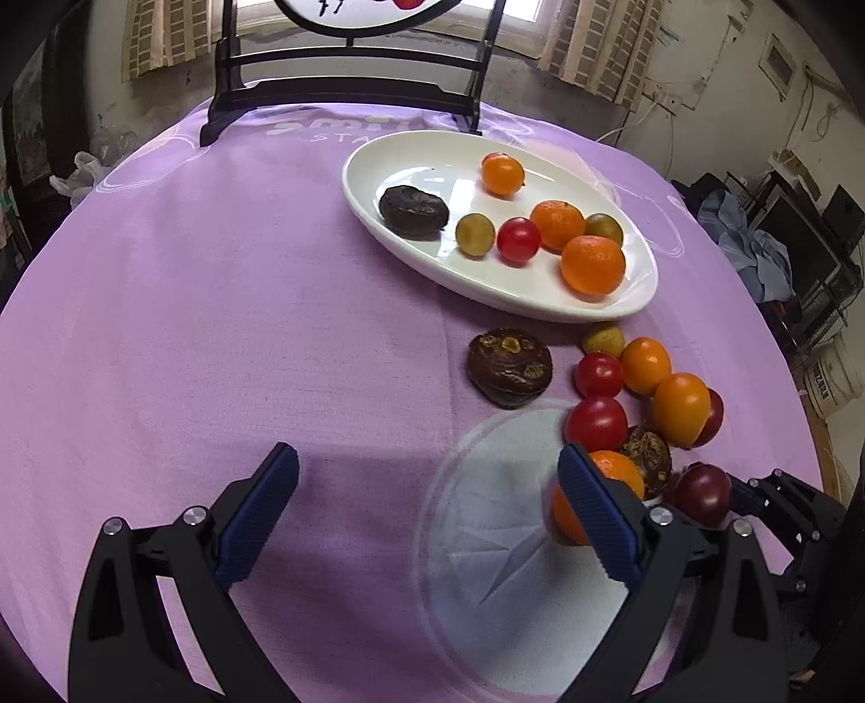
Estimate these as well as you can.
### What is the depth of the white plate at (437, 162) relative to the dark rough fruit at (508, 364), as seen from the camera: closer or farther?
Farther

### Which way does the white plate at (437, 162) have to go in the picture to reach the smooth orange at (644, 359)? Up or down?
Down

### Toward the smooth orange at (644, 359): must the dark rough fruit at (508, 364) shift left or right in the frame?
Right

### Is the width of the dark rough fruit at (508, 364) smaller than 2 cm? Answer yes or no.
No

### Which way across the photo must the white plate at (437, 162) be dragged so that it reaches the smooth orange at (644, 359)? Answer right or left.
Right

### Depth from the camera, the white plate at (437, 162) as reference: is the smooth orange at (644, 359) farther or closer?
Closer

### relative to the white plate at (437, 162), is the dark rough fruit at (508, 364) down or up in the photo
Down

